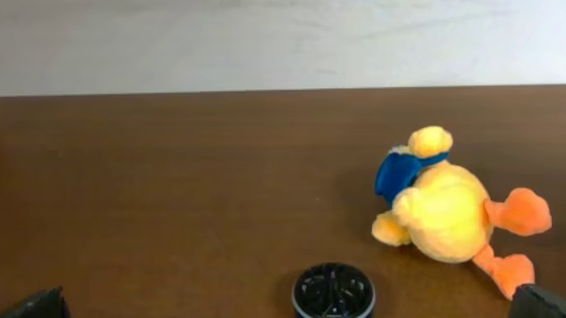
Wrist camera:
[request] Taking the yellow plush duck located at x=448, y=207 as the closer one, how much farther is the point at x=382, y=210 in inches?
[reply] 3.5
[request] Taking the point at x=519, y=278 as the closer one, how much farther is the point at x=531, y=243 in inches?
[reply] 1.9
[request] Taking the black round disc located at x=332, y=301 as the closer one, how much farther is the point at x=24, y=250 in inches?
[reply] 4.0
